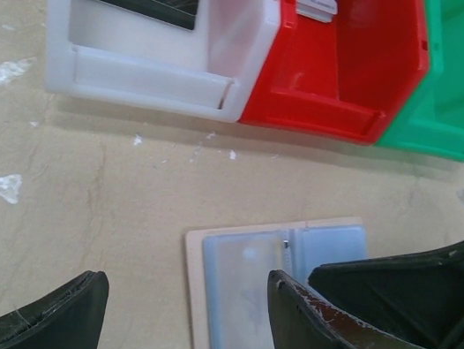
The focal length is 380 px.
Of the two sideways gaps around the white bin near (125, 59), is the gap to the left border the smaller one?
Yes
Which side should I shove the red bin near (346, 65) from, left or right, so it slides out of the frame across the closer side edge?
Left
Panning which way, right or left, would carry the white bin near (125, 59) out of view before it ever reaches the centre?
Right
